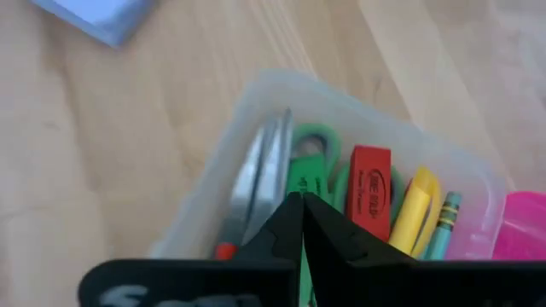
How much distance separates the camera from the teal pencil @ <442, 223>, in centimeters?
13.9 cm
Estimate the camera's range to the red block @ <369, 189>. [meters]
0.140 m
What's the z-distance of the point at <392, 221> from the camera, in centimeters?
14.3 cm
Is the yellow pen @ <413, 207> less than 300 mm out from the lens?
yes
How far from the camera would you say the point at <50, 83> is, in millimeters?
158 mm
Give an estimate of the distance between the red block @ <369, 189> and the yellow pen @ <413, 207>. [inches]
0.9 in
